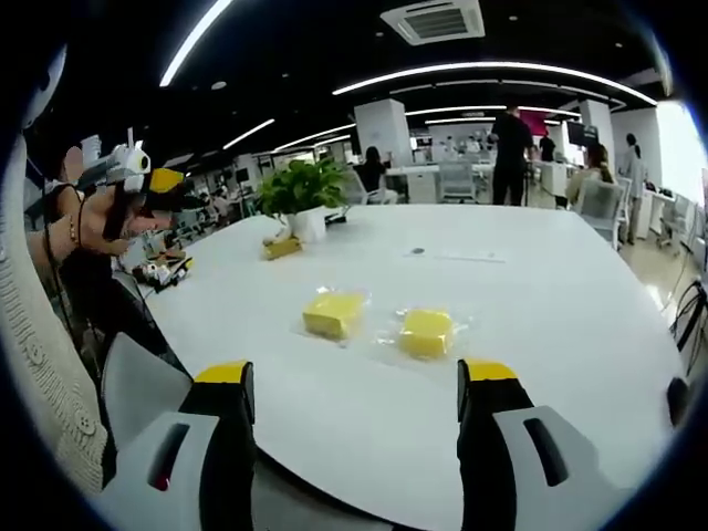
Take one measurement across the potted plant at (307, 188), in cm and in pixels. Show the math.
True size ≈ 30.2 cm
Edges: (283, 222), (329, 159)
Apparent size = √((329 − 283)² + (222 − 159)²) = 78 px
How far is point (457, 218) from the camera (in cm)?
87.8
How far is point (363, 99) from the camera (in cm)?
463.8
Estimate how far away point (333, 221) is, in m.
1.085
